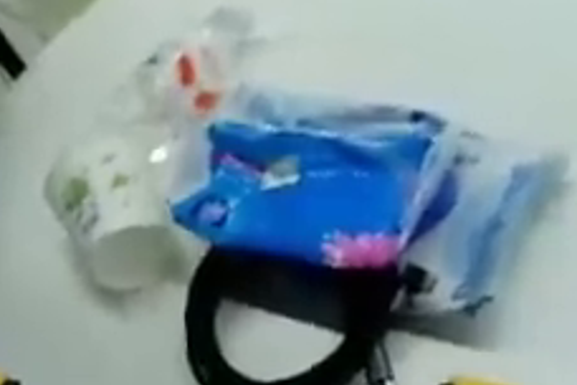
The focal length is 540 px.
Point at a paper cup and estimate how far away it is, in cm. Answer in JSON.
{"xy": [102, 191], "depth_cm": 31.1}
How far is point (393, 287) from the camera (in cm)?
22.2
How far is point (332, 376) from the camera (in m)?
0.211
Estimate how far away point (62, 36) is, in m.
0.715
